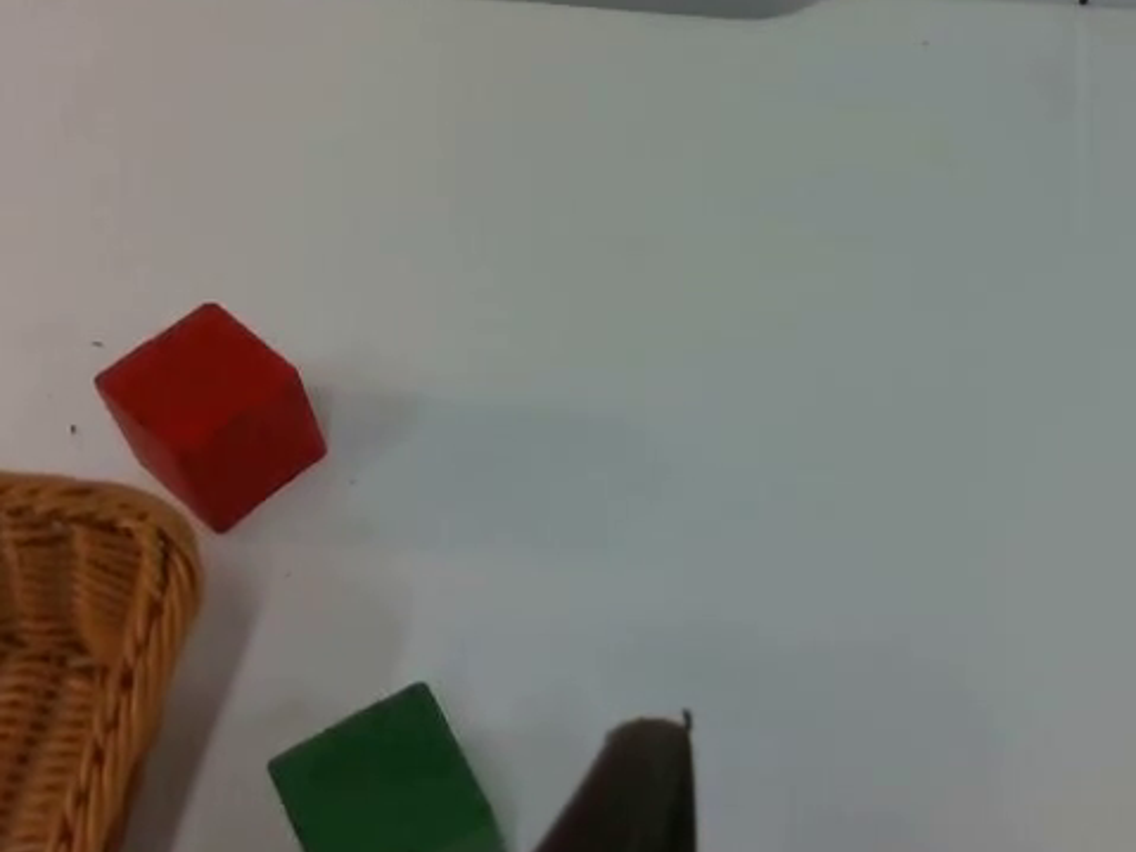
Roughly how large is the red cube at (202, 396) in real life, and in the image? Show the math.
Physical span ≈ 6.7 cm
Edge pixels: (157, 336), (275, 491)
Span in pixels = √((275 − 157)² + (491 − 336)²) = 195 px
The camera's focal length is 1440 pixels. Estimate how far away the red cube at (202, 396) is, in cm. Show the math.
Distance from the camera = focal length × physical span / span in pixels = 1440 × 6.7 / 195 = 49.5 cm
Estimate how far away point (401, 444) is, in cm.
54.0
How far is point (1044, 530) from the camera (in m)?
0.520
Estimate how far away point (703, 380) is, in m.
0.560
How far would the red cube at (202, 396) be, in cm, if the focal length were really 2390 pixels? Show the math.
Distance from the camera = focal length × physical span / span in pixels = 2390 × 6.7 / 195 = 82.1 cm
